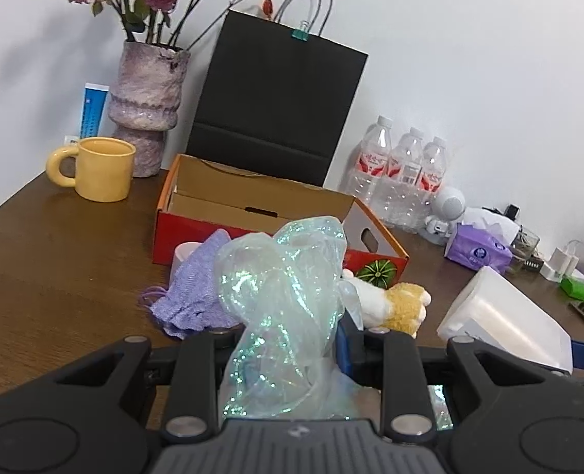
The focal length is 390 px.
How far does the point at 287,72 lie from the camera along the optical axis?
605mm

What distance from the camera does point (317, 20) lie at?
2.202 ft

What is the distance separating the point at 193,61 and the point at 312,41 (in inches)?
9.57

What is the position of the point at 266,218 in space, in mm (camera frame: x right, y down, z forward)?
(-44, -33, 675)

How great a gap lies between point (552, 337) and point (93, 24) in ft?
2.794

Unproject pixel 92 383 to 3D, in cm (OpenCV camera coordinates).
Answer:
(-4.8, 3.6, 7.9)

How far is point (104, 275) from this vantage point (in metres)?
0.393

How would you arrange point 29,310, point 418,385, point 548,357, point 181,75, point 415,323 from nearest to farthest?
point 418,385, point 548,357, point 29,310, point 415,323, point 181,75

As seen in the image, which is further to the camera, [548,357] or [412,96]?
[412,96]

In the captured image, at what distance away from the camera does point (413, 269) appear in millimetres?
675

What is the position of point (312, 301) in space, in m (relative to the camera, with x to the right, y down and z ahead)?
(0.007, 0.022, 0.132)

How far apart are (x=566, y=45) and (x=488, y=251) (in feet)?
2.037

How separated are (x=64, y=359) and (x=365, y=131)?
0.704 metres

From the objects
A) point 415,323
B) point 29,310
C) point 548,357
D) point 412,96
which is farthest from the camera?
point 412,96

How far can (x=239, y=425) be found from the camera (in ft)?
0.203

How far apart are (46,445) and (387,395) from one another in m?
0.065

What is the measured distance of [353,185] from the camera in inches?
32.06

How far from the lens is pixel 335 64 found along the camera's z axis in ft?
1.994

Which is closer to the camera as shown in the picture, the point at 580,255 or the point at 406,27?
the point at 406,27

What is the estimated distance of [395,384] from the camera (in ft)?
0.249

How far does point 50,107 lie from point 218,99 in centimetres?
40.0

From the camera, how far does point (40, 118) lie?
676mm

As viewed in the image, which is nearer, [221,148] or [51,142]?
[221,148]
